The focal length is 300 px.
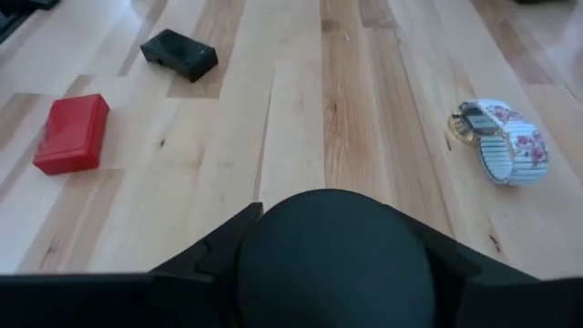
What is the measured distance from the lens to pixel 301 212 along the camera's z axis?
0.072 meters

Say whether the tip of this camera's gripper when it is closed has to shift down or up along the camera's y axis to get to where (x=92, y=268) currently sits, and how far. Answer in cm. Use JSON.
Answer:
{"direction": "down", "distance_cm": 3.9}

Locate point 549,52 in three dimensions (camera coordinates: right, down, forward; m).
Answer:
(0.251, -0.112, 0.287)

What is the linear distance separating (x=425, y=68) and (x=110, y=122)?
0.904 feet

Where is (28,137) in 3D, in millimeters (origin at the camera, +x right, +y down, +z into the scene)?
(-202, -23, 224)

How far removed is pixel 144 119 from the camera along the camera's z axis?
0.235m

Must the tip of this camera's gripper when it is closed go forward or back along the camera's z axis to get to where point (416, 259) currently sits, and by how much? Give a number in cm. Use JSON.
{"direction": "back", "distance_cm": 4.4}

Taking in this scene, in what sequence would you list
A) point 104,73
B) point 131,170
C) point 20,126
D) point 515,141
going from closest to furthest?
point 515,141 < point 131,170 < point 20,126 < point 104,73

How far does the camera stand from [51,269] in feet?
0.551

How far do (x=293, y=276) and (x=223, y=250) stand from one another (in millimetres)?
18

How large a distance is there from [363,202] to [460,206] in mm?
150

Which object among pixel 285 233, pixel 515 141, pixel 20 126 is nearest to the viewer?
pixel 285 233

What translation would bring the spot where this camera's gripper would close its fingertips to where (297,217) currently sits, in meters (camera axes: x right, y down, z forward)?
(-0.009, -0.006, -0.037)

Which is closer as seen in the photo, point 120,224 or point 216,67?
point 120,224

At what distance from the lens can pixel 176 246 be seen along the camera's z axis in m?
0.176

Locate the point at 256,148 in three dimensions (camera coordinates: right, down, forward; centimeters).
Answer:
(-2.7, -1.4, 21.8)

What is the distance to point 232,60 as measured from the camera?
278 millimetres

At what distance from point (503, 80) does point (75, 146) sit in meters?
0.348

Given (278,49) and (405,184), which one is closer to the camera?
(405,184)

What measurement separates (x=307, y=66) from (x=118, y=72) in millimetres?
172

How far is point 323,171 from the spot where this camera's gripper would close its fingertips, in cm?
9.9

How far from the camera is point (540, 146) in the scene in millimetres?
177

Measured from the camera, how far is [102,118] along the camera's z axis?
22.6 cm

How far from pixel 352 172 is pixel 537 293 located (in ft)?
0.540

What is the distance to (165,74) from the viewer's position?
266 mm

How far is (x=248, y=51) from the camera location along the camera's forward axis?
11.29 inches

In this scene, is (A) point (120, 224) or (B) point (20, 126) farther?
(B) point (20, 126)
